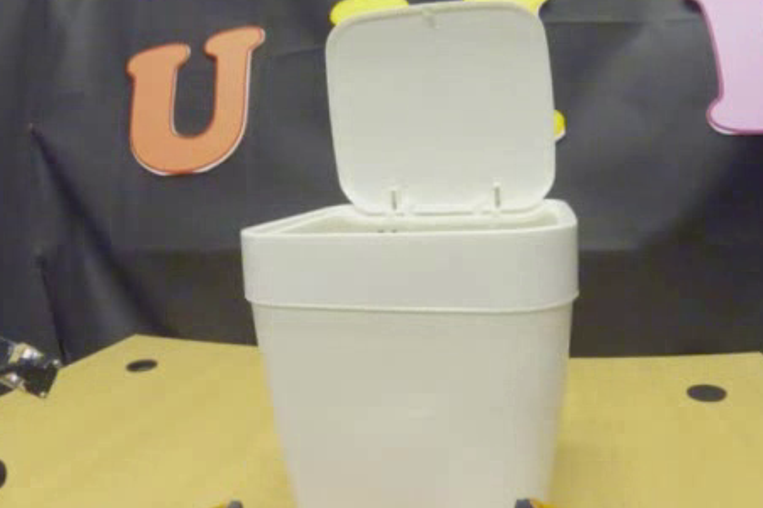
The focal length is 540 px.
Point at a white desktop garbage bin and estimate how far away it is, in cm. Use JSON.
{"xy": [407, 281], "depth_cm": 26.9}
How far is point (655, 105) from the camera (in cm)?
66.0
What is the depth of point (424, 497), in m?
0.31
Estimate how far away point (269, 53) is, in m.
0.84
